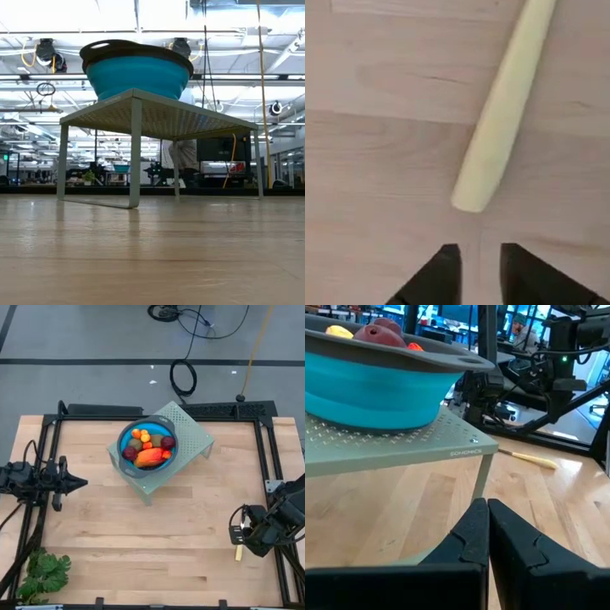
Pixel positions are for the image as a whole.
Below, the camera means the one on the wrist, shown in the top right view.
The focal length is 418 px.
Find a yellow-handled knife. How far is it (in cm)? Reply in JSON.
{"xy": [503, 97], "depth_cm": 19.1}
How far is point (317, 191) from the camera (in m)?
0.24
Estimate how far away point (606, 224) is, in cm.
22.3
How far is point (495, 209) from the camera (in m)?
0.23
